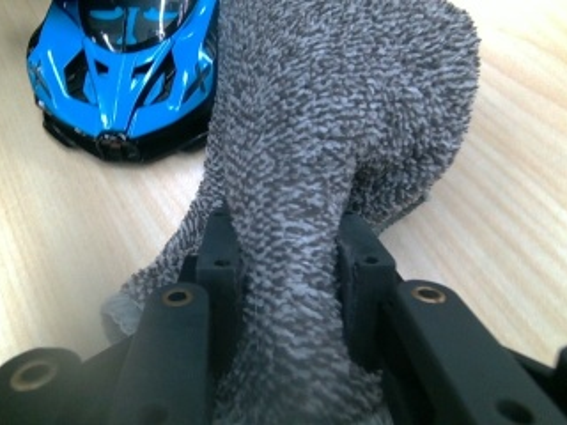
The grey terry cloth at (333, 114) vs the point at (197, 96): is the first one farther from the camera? No.
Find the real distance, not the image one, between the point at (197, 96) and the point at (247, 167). 5 centimetres.
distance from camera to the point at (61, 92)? 13 centimetres.
